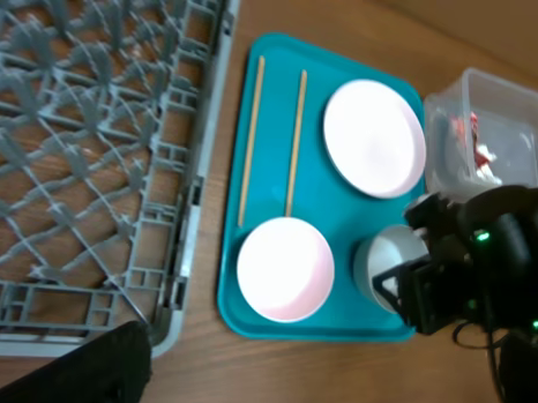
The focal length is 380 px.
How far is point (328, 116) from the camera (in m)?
0.538
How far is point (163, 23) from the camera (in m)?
0.458
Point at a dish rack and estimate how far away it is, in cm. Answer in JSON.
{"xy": [90, 76], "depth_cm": 40.9}
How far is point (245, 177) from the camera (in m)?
0.477
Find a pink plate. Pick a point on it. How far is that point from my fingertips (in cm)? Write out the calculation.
Where the fingertips would meet: pixel (322, 341), depth ≈ 9.5 cm
Pink plate: pixel (285, 258), depth ≈ 46.2 cm
Ahead = object depth − fingertip depth = 46.2 − 9.5 = 36.7 cm
Right of the fingertips ≈ -4.9 cm
Down from the fingertips ≈ 2.6 cm
Straight-line distance = √(ahead² + right² + down²) = √(36.7² + (-4.9)² + 2.6²) = 37.1 cm
